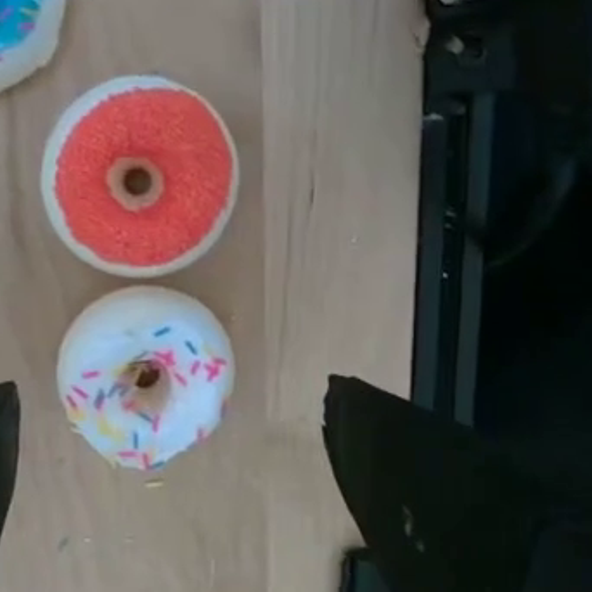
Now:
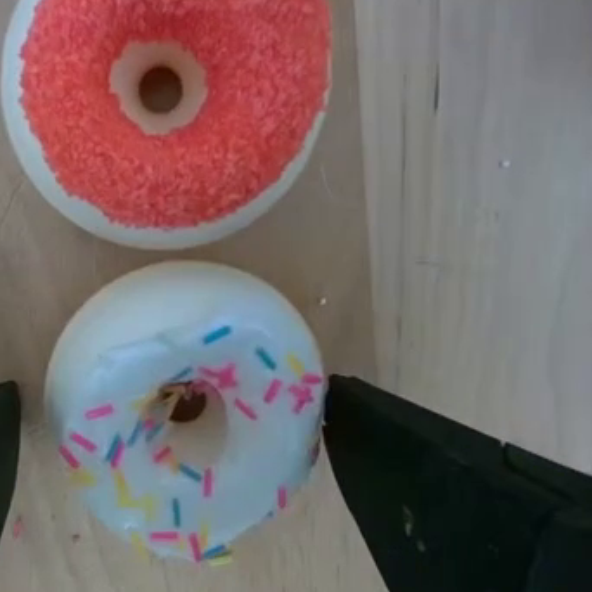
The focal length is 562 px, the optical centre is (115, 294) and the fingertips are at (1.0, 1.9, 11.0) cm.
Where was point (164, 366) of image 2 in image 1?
[130, 349]
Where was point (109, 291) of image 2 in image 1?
[98, 303]
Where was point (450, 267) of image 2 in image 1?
[317, 302]
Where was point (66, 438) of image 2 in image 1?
[70, 390]
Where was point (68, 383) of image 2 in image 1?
[72, 356]
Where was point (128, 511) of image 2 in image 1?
[106, 437]
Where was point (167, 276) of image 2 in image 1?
[133, 296]
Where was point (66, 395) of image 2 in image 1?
[71, 364]
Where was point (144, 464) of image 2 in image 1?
[118, 410]
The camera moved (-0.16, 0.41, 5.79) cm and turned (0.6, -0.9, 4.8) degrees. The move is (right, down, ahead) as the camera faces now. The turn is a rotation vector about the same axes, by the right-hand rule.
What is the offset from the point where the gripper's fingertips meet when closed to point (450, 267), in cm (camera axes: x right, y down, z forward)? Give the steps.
Match in image 1: (317, 302)
Lens distortion: small
With the camera's turn undone = (317, 302) rotated by (-0.6, 0.9, -4.8) degrees = (327, 291)
Shift in x = 327 - 450 = -123 px
Pixels from centre = 327 - 115 = 212 px
Depth = (focal length × move right - pixels from centre × move ahead) / shift = (562 × (-0.16) - 212 × 5.79) / (-123) = (-89.92 - 1227.48) / (-123) = -1317.4 / (-123) = 10.7 cm
Right of the camera = (x - centre x) × depth / focal length = (450 - 115) × 10.7 / 562 = 6.4 cm
Down from the camera = (y - centre y) × depth / focal length = (267 - 294) × 10.7 / 562 = -0.5 cm
From the fingertips = (right, down, depth) - fingertips = (6.4, -0.5, 10.7) - (1.0, 1.9, 11.0) = (5.4, -2.4, -0.3) cm
Between the fingers? no
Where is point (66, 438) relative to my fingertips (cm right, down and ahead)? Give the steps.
Match in image 1: (70, 390)
Lens distortion: small
With the camera's turn undone = (70, 390) rotated by (-0.6, 0.9, -4.8) degrees = (87, 399)
Shift in y = 399 - 438 = -39 px
Pixels from centre = 399 - 294 = 105 px
Depth = (focal length × move down - pixels from centre × move ahead) / shift = (562 × 0.41 - 105 × 5.79) / (-39) = (230.42 - 607.95) / (-39) = -377.53 / (-39) = 9.7 cm
Right of the camera = (x - centre x) × depth / focal length = (66 - 115) × 9.7 / 562 = -0.8 cm
Down from the camera = (y - centre y) × depth / focal length = (438 - 294) × 9.7 / 562 = 2.5 cm
From the fingertips = (right, down, depth) - fingertips = (-0.8, 2.5, 9.7) - (1.0, 1.9, 11.0) = (-1.8, 0.6, -1.3) cm
Between the fingers? yes
